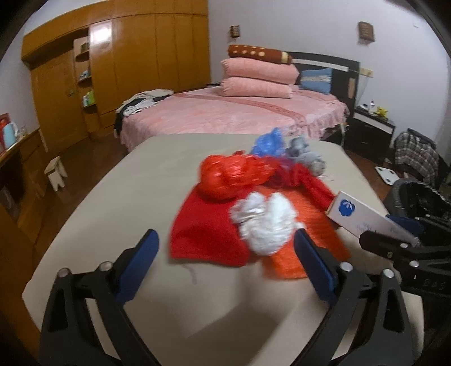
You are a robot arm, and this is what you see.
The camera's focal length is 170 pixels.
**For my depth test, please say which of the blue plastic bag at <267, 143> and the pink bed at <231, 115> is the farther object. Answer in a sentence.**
Given the blue plastic bag at <267, 143> and the pink bed at <231, 115>, the farther one from the lens is the pink bed.

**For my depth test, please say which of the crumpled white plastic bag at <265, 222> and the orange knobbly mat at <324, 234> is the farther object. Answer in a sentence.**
Given the crumpled white plastic bag at <265, 222> and the orange knobbly mat at <324, 234>, the farther one from the lens is the orange knobbly mat.

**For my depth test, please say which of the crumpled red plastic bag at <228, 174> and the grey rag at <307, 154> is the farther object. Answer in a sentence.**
Given the crumpled red plastic bag at <228, 174> and the grey rag at <307, 154>, the farther one from the lens is the grey rag.

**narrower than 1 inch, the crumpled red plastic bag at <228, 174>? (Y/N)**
N

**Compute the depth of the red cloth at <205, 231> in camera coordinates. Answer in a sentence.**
Seen from the camera, the red cloth at <205, 231> lies at a depth of 6.1 inches.

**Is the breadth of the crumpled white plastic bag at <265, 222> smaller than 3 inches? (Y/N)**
Y

